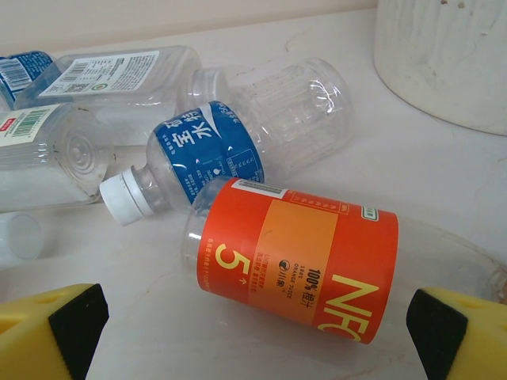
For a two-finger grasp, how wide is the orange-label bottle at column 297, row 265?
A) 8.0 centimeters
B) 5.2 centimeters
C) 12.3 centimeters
B

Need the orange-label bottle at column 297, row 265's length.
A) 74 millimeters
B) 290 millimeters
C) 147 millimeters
A

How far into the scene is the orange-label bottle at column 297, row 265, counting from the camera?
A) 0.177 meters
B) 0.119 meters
B

